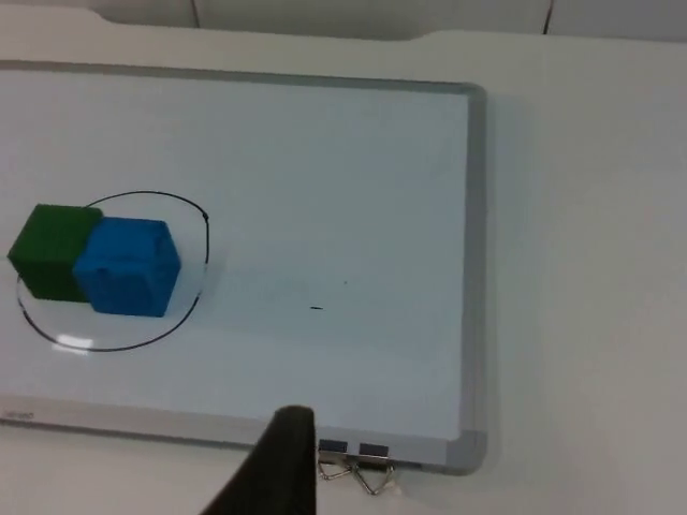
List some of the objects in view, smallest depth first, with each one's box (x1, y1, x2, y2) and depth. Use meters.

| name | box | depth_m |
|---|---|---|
| blue cube | [73, 218, 180, 317] | 0.431 |
| green cube | [8, 204, 102, 303] | 0.442 |
| whiteboard | [0, 69, 470, 442] | 0.482 |

